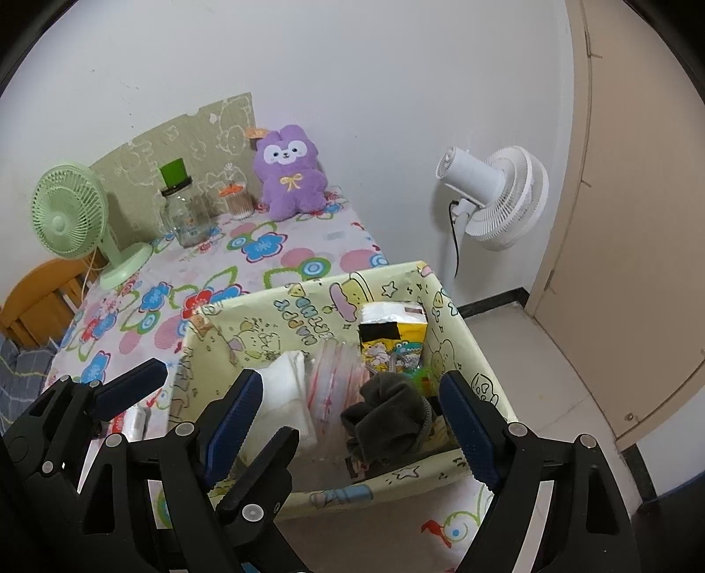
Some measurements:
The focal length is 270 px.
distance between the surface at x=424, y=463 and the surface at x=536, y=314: 134.3 centimeters
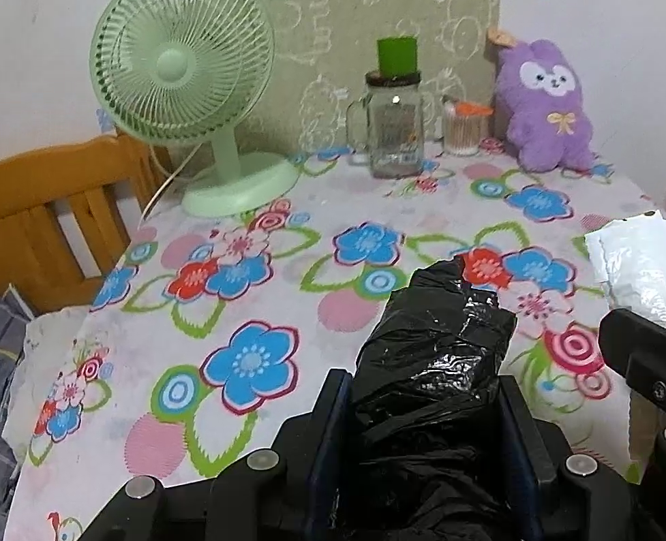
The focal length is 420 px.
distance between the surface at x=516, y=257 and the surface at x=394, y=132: 23.3 centimeters
